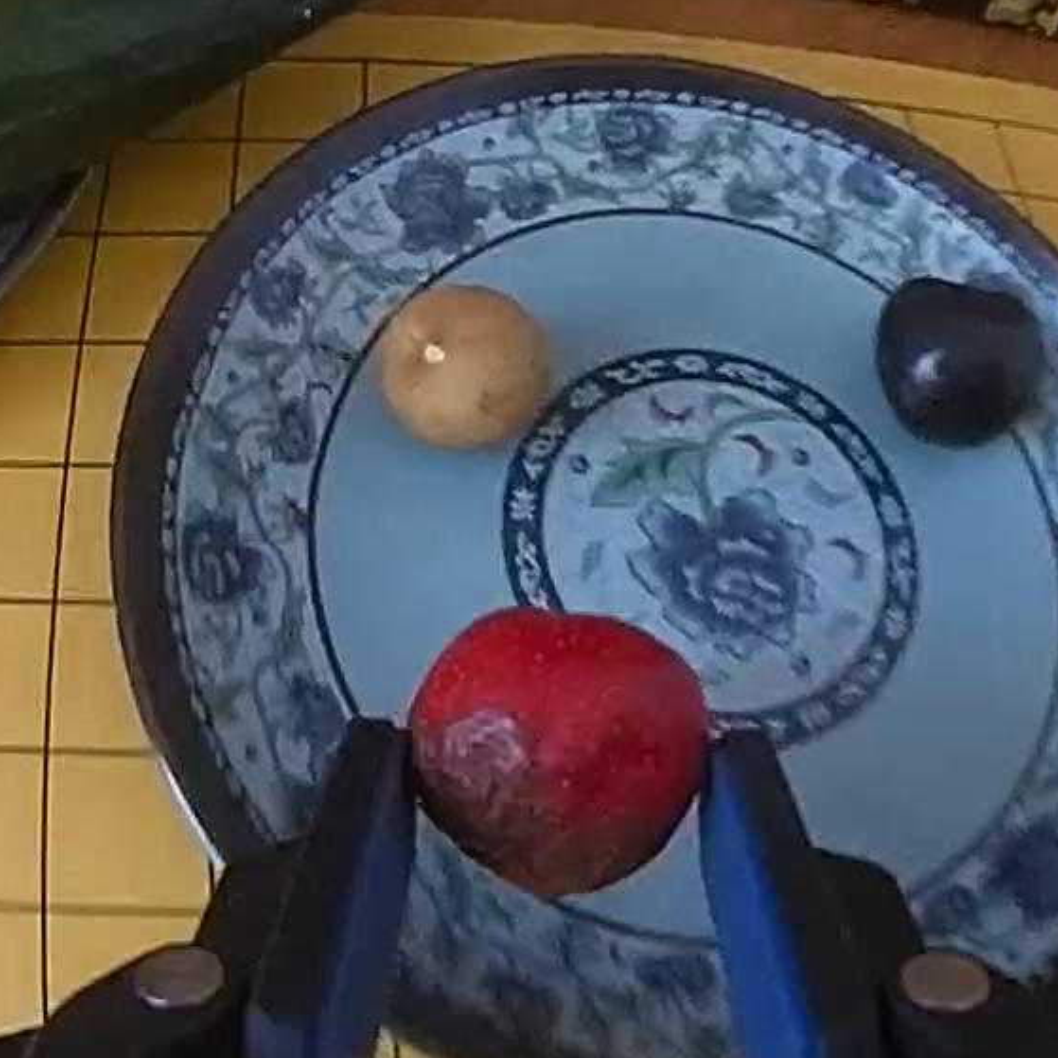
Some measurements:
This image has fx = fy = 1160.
Q: Would the big blue-and-white floral plate located at [256, 493] appear on the left or right if this photo were shown unmirrored?
A: left
Q: To group a napkin with the big blue-and-white floral plate located at [256, 493], which side of the photo, right or left, should it be placed on?
A: left
Q: Which side edge of the image is the dark purple round fruit located at [958, 358] not close to, left or right?
A: left
Q: After turning the image 90 degrees clockwise, is the dark purple round fruit located at [958, 358] above or below the tan round fruit located at [460, 364]?
A: below
